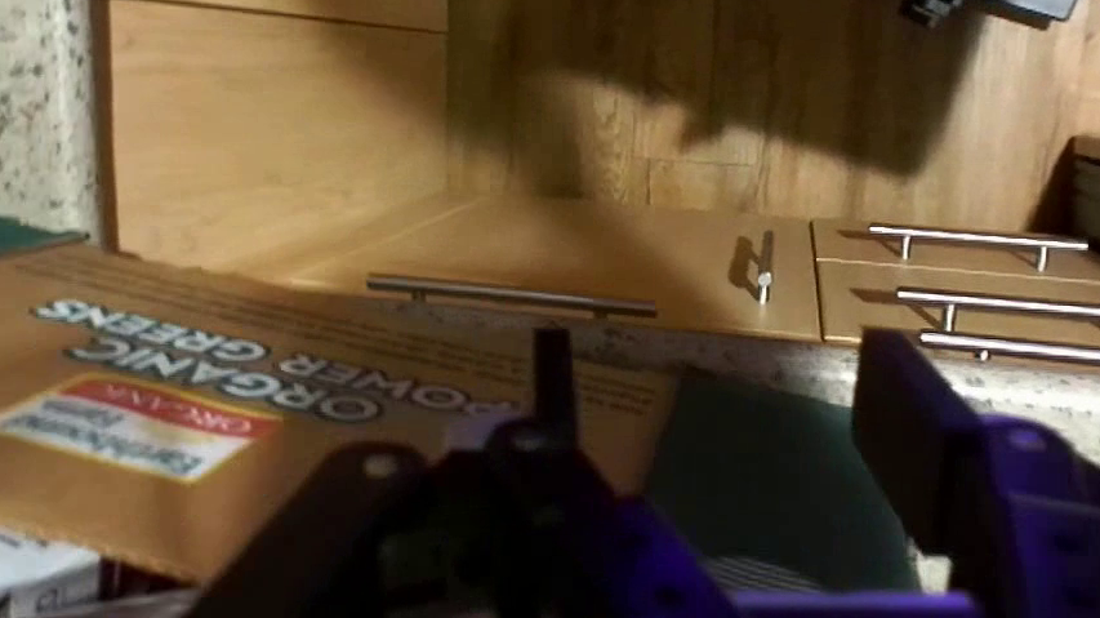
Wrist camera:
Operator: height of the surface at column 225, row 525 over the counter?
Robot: ~10.4 in
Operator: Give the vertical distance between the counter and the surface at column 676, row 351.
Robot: ~0.0 in
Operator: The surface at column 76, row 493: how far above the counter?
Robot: ~10.7 in
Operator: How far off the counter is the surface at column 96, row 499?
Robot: ~10.7 in
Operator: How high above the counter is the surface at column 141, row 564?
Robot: ~11.6 in
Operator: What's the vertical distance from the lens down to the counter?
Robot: ~20.5 in
